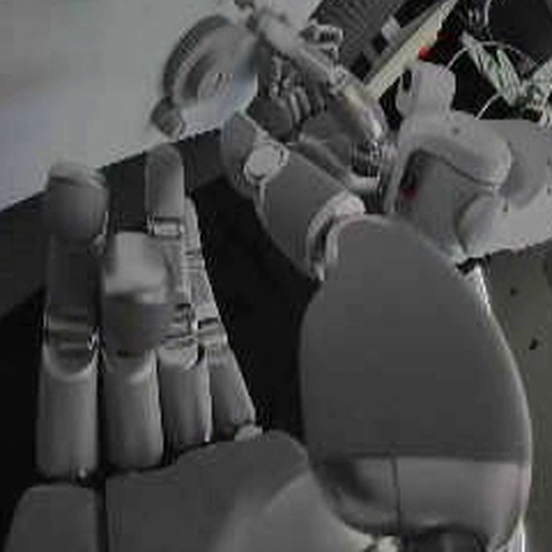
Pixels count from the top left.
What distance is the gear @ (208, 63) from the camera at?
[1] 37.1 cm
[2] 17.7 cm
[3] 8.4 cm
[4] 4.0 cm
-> 2
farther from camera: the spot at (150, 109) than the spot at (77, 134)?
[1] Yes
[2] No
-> 1
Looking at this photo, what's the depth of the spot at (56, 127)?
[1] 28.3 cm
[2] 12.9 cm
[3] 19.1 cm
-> 2
